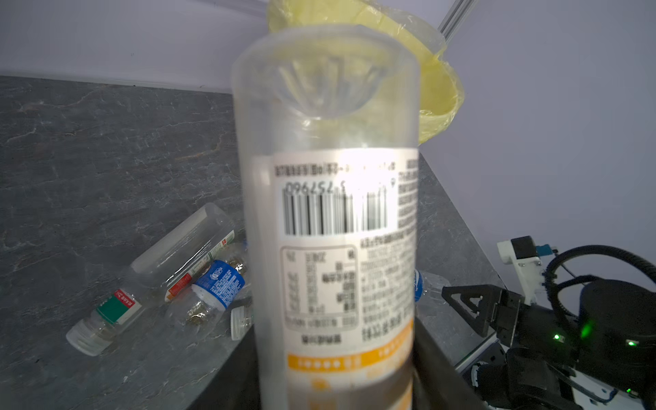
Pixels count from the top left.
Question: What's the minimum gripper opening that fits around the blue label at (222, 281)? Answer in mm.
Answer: approx. 50 mm

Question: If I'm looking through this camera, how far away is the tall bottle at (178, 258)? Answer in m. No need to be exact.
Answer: approx. 0.31 m

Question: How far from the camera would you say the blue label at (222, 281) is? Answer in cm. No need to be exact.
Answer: approx. 32 cm

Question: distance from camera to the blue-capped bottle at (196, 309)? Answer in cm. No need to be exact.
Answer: approx. 32 cm

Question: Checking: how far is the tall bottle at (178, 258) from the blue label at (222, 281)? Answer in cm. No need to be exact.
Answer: approx. 6 cm

